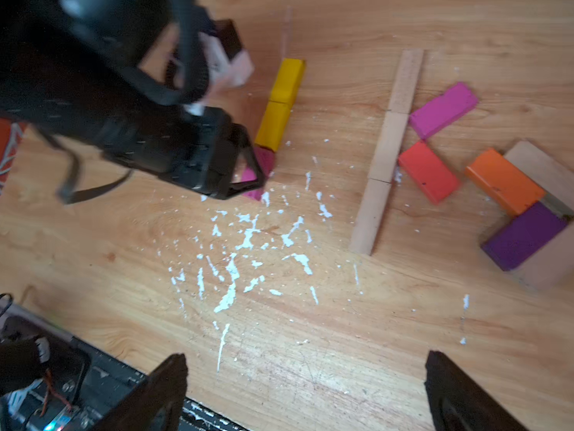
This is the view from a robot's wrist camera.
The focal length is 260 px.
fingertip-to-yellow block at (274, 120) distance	30.0 cm.
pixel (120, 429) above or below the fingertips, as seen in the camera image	Below.
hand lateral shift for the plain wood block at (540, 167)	Right 21.4 cm.
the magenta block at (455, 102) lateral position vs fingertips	Right 15.3 cm.
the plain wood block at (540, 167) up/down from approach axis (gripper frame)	Up 2.1 cm.
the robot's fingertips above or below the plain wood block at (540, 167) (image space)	Below.
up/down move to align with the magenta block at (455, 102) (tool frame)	Up 6.8 cm.
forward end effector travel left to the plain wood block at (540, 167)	17.4 cm.
